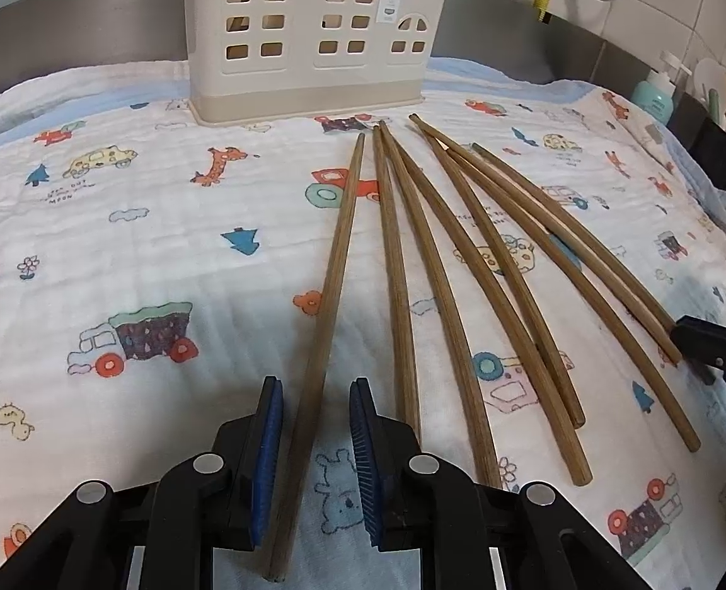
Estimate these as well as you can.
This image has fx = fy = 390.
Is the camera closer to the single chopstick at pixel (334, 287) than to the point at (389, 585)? no
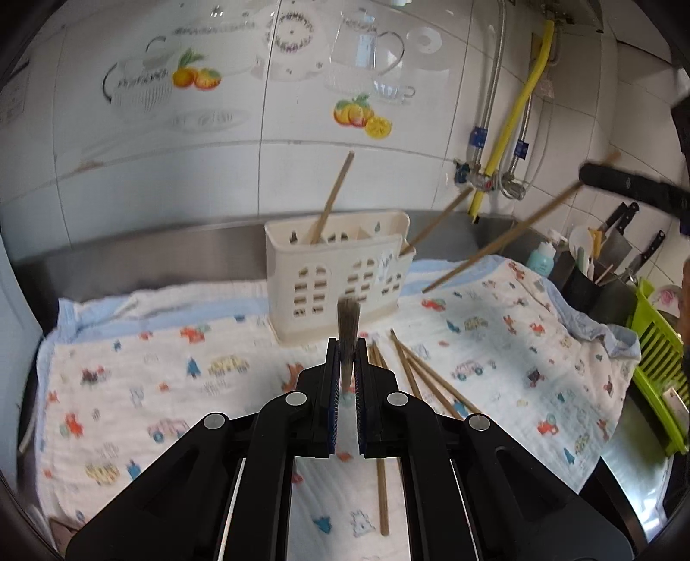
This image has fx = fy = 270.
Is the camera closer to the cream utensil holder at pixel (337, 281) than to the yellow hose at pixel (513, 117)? yes
